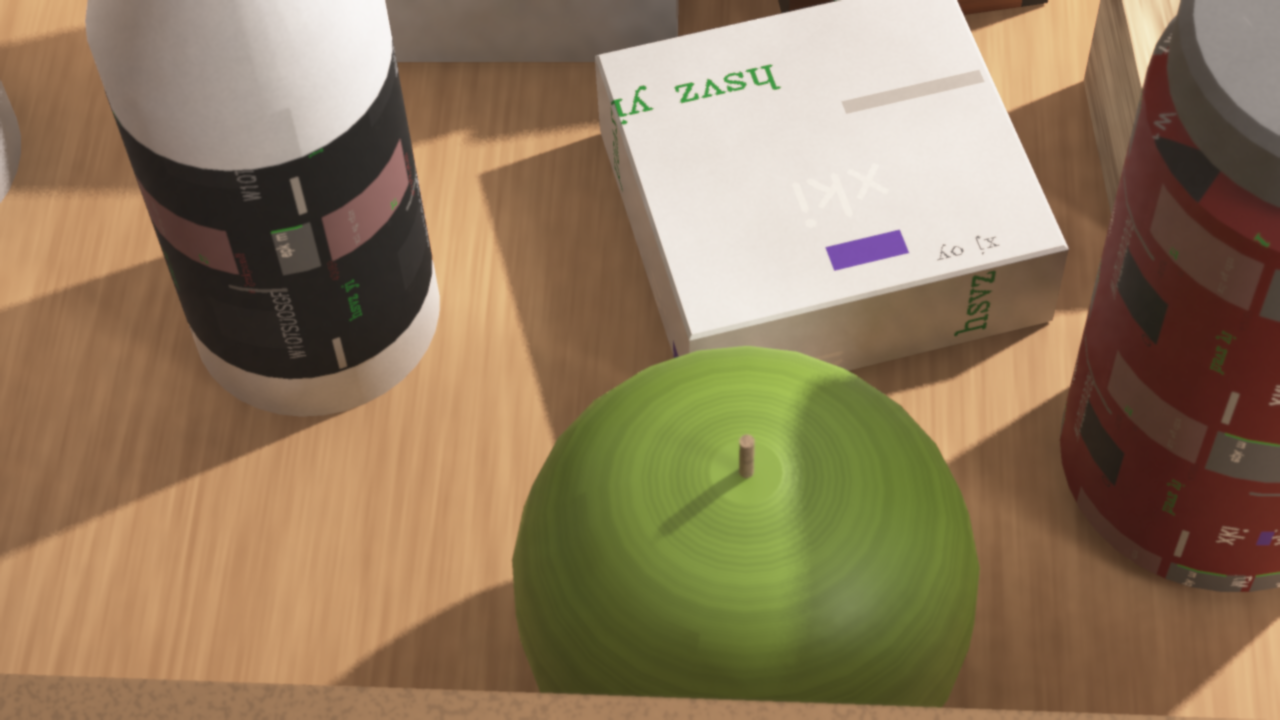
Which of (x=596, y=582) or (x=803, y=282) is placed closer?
(x=596, y=582)

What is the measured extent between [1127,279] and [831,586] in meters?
0.08

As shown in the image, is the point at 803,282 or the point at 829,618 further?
the point at 803,282

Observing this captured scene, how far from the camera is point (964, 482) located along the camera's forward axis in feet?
1.55

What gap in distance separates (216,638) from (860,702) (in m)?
0.14

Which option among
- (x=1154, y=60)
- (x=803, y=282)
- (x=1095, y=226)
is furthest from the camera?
(x=1095, y=226)

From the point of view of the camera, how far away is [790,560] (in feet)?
1.25

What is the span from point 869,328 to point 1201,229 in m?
0.12

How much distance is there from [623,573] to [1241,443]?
0.11 m

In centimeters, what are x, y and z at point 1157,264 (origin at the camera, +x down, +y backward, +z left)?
(-1.6, -38.5, -8.7)

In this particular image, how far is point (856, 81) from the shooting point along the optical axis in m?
0.49

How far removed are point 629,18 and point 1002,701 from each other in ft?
0.58

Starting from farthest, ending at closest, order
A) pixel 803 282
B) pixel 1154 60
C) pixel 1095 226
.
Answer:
pixel 1095 226, pixel 803 282, pixel 1154 60

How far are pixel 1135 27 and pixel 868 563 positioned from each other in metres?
0.15

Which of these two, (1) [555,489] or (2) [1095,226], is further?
(2) [1095,226]

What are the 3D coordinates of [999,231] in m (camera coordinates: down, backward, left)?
(-0.026, -0.471, -0.074)

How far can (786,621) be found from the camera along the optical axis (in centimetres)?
37.8

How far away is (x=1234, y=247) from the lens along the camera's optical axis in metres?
0.36

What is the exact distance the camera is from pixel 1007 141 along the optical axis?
0.48 metres

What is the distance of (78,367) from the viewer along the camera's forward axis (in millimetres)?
494

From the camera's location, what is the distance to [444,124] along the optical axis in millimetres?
526

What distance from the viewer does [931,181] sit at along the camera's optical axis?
47.9cm

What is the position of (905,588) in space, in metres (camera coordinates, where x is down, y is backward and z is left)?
(0.038, -0.386, -0.045)
